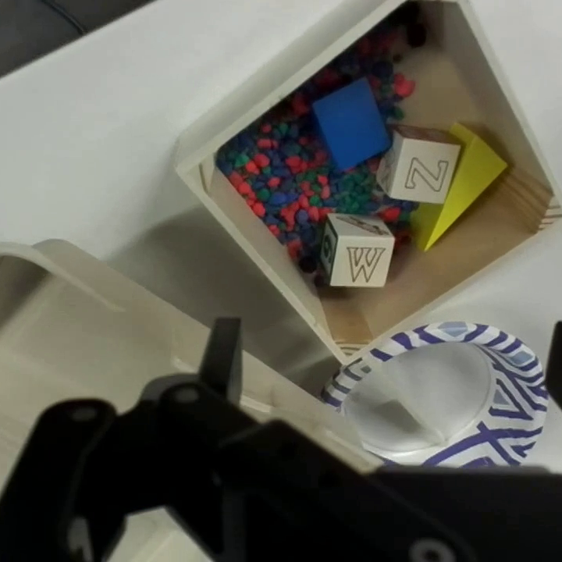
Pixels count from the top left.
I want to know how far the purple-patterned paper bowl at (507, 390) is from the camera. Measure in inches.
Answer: It's 14.6 in away.
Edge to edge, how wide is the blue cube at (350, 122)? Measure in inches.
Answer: 1.2 in
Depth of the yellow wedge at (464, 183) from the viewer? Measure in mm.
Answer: Maybe 285 mm.
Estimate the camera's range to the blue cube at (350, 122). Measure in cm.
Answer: Around 27.3 cm.
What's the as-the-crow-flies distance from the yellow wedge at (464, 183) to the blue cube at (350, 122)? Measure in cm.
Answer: Just about 6.5 cm.
